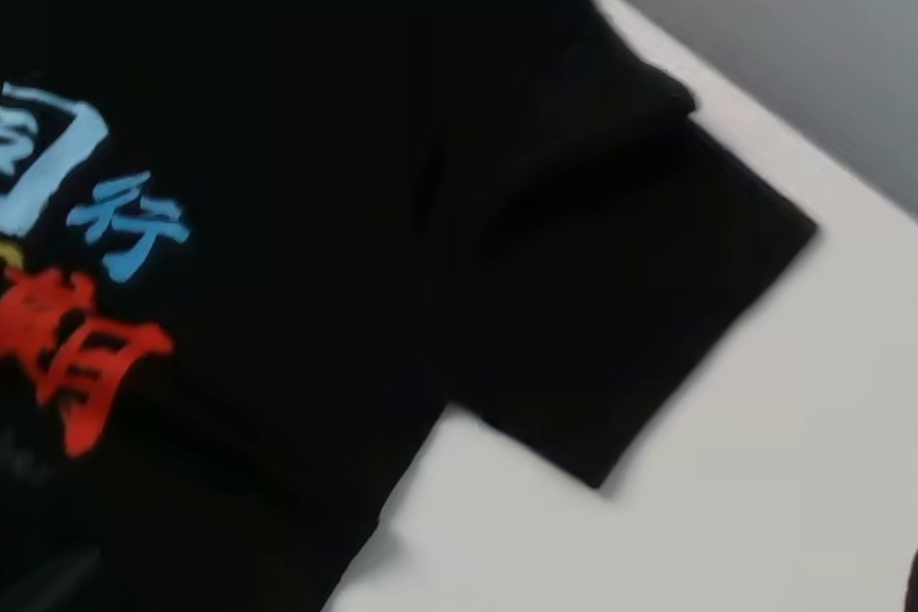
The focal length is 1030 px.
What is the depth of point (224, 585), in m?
0.409
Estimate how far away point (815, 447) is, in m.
0.491
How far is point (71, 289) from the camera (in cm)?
42.0
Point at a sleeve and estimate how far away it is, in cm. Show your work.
Pixel: (622, 237)
Edge pixels: (472, 159), (702, 356)
Size in pixels = sqrt((702 - 472)^2 + (356 - 159)^2) = 303 px
Real size: about 14.3 cm
Distance = focal length * real size / size in pixels = 1030 * 14.3 / 303 = 48.6 cm
